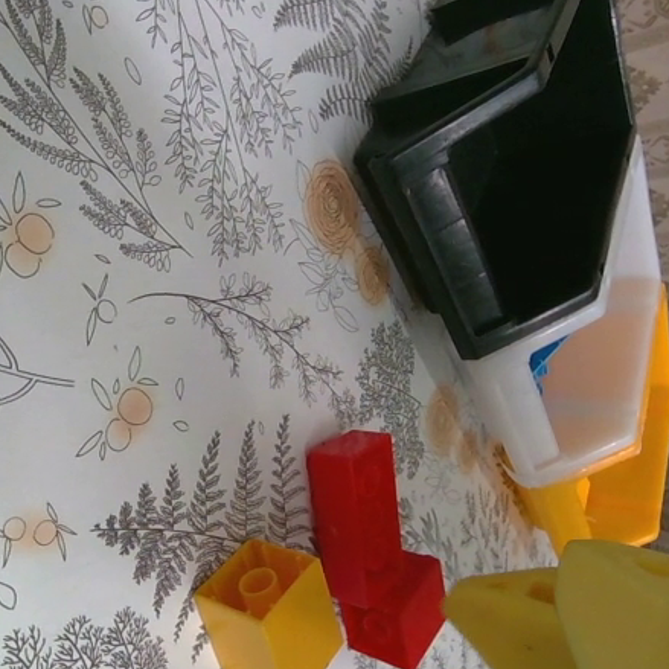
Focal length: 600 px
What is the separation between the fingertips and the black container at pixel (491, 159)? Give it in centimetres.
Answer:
35.7 centimetres
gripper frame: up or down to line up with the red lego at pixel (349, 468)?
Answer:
down
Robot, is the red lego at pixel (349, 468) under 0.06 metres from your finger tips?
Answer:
no
